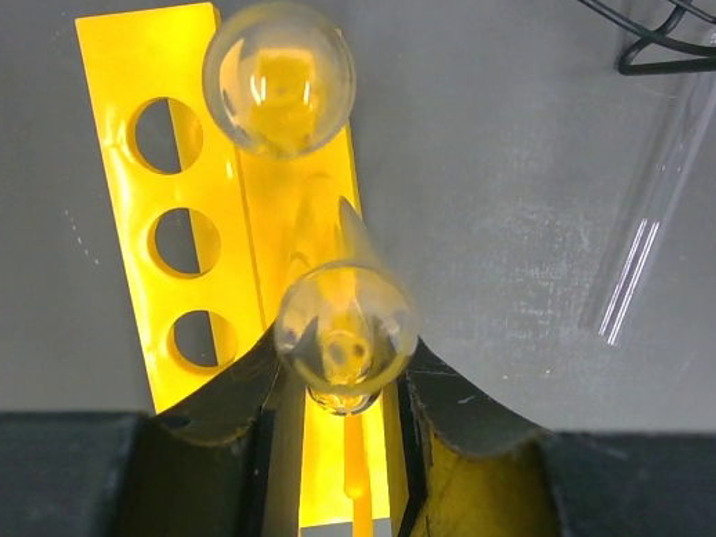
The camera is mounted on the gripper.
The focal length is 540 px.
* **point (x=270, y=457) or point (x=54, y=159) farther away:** point (x=54, y=159)
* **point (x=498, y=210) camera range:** 25.3 cm
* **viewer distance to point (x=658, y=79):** 24.3 cm
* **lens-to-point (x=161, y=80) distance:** 14.7 cm
